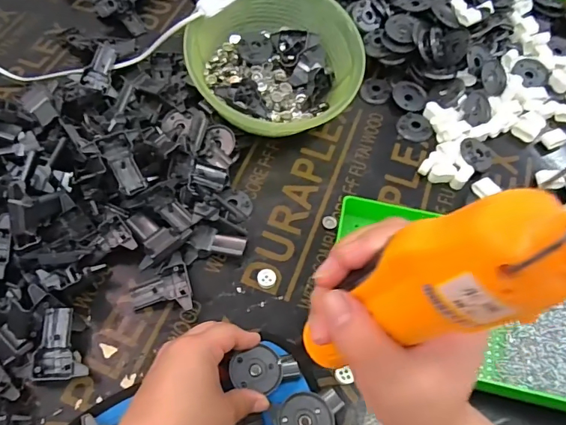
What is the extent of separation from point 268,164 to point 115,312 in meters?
0.224

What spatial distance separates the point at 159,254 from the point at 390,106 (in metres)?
0.338

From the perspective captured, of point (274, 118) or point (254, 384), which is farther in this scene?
point (274, 118)

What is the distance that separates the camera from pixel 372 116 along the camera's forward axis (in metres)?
0.541

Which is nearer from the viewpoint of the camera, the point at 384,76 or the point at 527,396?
the point at 527,396

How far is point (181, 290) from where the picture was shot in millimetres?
394

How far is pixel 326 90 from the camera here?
528 millimetres

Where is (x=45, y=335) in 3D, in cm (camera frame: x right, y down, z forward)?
(-20.5, 10.5, 35.6)

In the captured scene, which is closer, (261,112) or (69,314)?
(69,314)

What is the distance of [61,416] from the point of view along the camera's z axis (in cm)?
34.4

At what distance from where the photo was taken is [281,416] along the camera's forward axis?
332 mm

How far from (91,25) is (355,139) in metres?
0.405

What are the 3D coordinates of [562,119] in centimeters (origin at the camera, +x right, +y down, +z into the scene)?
(32.5, -10.8, 54.7)

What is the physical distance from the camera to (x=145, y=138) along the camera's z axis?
42.9 centimetres

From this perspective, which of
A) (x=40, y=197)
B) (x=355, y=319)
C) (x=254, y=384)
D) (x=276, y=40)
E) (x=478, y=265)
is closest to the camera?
(x=478, y=265)

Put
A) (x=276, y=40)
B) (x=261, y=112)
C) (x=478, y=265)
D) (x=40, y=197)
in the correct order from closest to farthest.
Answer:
1. (x=478, y=265)
2. (x=40, y=197)
3. (x=261, y=112)
4. (x=276, y=40)

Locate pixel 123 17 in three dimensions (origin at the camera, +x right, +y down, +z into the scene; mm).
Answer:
(-217, -261, 587)

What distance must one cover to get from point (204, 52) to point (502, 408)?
46.2cm

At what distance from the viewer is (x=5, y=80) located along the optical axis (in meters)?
0.533

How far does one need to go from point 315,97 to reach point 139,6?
299 millimetres

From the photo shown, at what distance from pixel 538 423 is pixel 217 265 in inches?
11.87

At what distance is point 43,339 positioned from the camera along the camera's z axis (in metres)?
0.355

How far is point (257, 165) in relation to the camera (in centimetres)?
49.2
